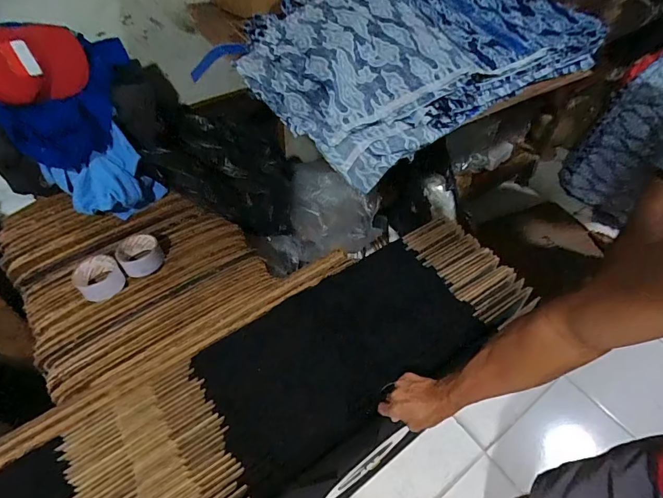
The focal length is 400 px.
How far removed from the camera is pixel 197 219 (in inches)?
37.76

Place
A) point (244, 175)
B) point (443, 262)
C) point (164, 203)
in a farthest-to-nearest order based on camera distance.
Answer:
point (244, 175) → point (164, 203) → point (443, 262)

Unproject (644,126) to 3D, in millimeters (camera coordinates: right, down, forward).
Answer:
(1224, -477, 1572)

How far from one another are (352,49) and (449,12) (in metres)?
0.359

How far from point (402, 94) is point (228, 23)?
0.460m

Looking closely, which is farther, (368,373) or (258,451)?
(368,373)

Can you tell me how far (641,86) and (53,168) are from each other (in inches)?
76.30

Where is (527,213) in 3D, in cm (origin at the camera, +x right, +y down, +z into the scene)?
(86.2, -15.5, 176.7)

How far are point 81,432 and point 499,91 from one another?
38.80 inches

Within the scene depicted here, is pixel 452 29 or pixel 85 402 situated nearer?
pixel 85 402

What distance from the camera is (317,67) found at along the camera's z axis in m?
0.707

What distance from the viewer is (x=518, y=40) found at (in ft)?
3.031

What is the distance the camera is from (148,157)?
3.219 ft

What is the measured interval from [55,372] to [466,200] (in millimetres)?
1631

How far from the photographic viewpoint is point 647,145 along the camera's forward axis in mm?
1613

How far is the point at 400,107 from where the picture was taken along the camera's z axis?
2.313 feet

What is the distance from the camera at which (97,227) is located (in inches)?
37.77

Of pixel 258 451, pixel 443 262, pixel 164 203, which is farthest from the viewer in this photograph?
pixel 164 203

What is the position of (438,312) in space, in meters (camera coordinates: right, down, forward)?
(0.213, 0.125, 0.798)

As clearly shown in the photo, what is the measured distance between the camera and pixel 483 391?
1.830 ft

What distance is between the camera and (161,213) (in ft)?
3.187

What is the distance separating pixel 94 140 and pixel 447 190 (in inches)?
35.90

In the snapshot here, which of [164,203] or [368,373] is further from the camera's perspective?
[164,203]
